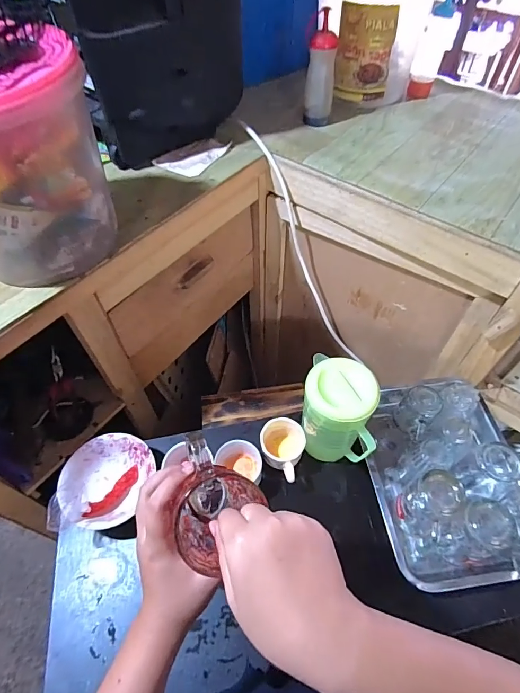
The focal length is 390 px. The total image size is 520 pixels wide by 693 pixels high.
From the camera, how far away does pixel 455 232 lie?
0.641 m

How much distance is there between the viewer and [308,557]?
246 millimetres

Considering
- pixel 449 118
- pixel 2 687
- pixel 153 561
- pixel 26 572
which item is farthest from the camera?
pixel 26 572

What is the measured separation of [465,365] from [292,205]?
490mm

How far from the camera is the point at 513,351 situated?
753mm

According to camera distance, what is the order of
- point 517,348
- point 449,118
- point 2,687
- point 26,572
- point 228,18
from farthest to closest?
point 26,572 → point 2,687 → point 449,118 → point 517,348 → point 228,18

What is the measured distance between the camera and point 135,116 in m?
0.687

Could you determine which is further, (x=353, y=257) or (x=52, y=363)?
(x=353, y=257)

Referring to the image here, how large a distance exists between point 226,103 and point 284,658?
2.917 feet

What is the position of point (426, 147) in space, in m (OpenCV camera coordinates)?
(0.335, -0.401, 0.779)

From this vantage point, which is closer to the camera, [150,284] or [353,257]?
[150,284]

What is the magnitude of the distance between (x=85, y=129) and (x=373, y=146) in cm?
54.9

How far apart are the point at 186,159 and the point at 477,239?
556 millimetres

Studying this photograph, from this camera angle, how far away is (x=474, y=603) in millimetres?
589

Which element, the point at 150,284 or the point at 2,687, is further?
the point at 2,687

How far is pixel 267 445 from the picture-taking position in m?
0.704

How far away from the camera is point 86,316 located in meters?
0.624

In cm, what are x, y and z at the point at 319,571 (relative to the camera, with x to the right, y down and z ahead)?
(3.8, 14.4, 24.4)

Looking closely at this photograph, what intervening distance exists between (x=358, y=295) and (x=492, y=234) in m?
0.315

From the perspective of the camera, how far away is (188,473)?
1.112 feet

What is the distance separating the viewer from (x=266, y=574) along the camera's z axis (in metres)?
0.236

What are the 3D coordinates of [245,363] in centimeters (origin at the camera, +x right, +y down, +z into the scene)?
(-4.1, 4.9, 109.6)

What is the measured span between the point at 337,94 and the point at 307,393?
0.686 metres
